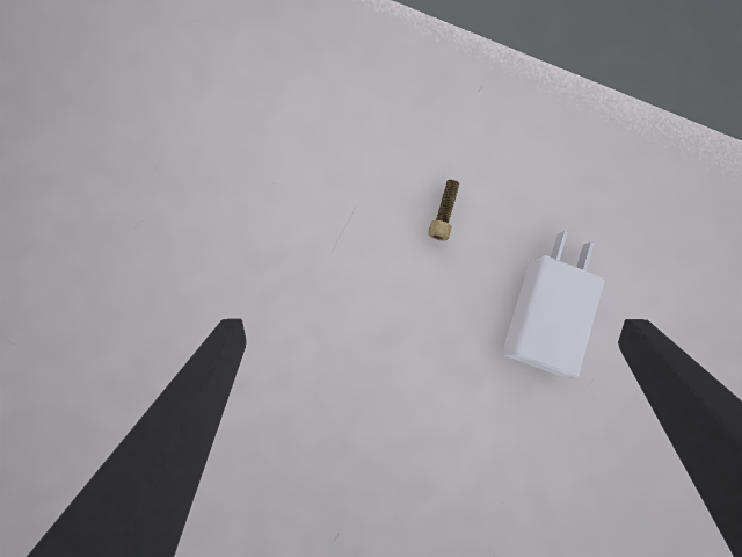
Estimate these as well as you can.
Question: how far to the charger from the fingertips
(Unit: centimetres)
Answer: 10.0 cm

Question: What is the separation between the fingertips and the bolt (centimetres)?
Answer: 9.9 cm

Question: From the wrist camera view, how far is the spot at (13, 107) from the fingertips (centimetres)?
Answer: 19.6 cm

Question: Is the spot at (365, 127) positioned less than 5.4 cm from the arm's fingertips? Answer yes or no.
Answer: no

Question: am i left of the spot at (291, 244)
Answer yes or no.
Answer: no

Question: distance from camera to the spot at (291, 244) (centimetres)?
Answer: 20.4 cm

